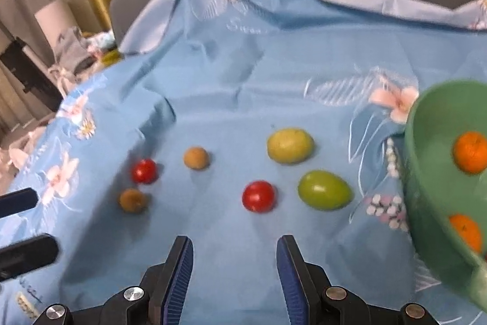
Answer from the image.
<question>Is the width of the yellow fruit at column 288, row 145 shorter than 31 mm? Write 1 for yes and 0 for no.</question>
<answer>0</answer>
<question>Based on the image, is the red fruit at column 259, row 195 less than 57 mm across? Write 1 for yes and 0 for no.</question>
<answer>1</answer>
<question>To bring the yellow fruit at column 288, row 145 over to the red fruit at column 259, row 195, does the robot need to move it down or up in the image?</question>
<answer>Down</answer>
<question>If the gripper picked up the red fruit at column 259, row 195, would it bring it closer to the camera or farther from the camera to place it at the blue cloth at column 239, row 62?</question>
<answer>Farther</answer>
